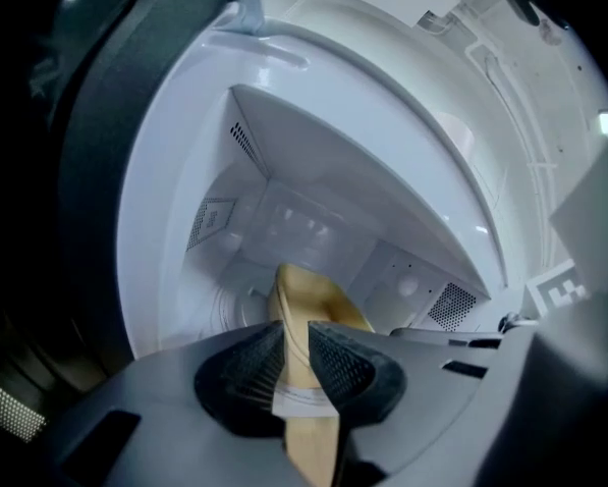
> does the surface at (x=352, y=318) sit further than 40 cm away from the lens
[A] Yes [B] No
[B]
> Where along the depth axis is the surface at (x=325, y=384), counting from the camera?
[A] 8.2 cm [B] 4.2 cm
[A]
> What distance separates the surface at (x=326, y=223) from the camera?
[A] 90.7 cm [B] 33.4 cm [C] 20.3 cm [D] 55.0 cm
[B]
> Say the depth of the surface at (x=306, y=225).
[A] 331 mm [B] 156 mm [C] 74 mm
[A]
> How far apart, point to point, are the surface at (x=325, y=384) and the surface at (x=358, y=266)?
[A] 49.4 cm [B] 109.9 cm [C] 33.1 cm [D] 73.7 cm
[C]
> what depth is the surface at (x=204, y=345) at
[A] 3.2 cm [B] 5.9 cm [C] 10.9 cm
[B]
